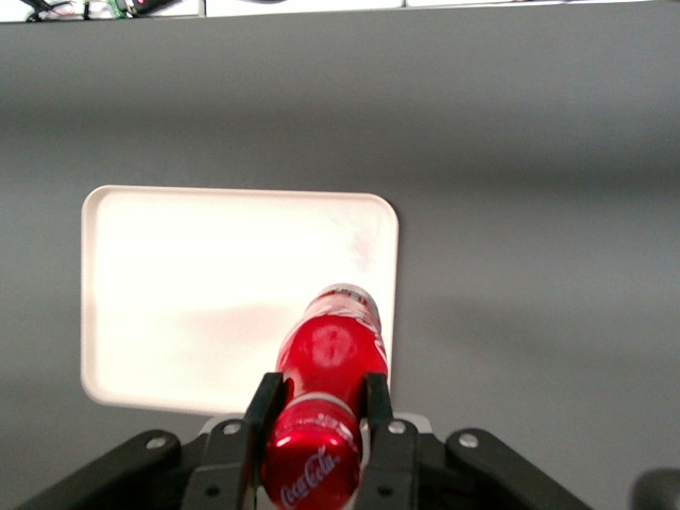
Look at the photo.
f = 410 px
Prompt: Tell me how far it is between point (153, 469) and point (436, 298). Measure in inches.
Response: About 15.0in

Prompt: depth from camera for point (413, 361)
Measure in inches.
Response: About 17.9in

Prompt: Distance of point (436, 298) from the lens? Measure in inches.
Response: About 17.7in

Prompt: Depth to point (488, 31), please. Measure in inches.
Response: About 17.0in

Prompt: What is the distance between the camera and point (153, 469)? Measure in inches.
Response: About 3.8in

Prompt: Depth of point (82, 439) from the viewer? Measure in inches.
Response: About 19.5in

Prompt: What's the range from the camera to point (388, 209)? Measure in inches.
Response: About 17.7in

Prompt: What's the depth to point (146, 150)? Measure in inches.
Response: About 18.6in

